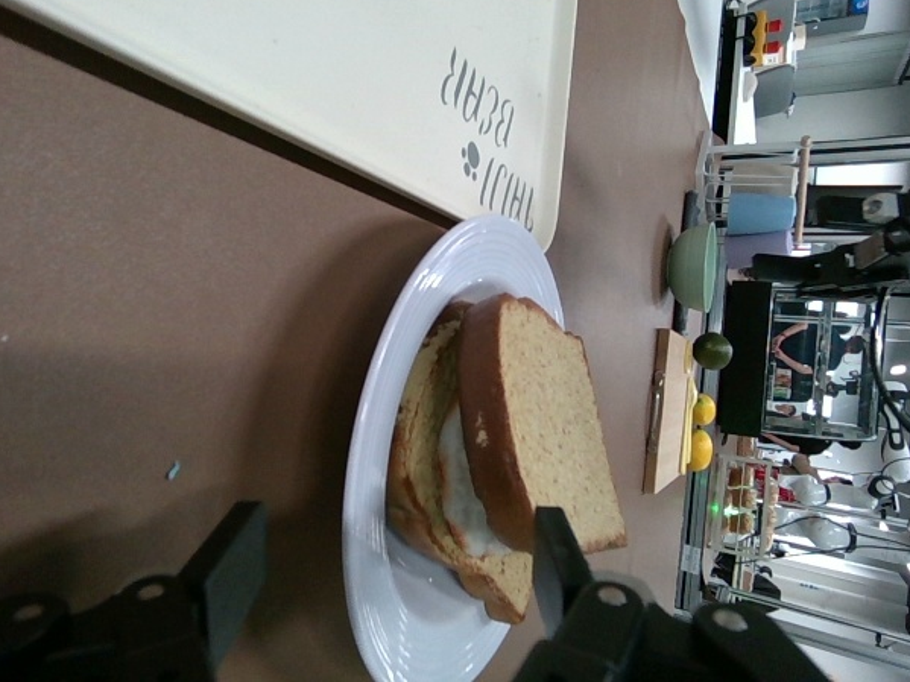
Q1. alignment move for the plate near (420, 628)?
Options: right: 4 millimeters, then up: 70 millimeters | right: 4 millimeters, then down: 70 millimeters
A1. right: 4 millimeters, then down: 70 millimeters

Q2. Looking at the image, does the slice near (530, 423) sit to the right of the end effector?
Options: No | Yes
A2. Yes

Q3. Forward distance along the tool axis, fingertips to the plate near (420, 628)?
Options: 72 millimeters | 110 millimeters
A3. 72 millimeters

Q4. depth from camera for the slice near (530, 423)
Options: 48 millimeters | 105 millimeters | 496 millimeters | 228 millimeters
A4. 228 millimeters

